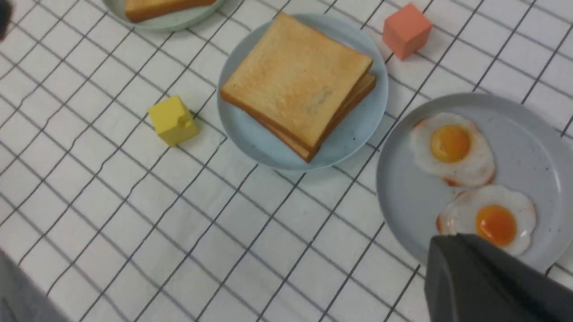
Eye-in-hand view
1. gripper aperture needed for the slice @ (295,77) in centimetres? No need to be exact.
11
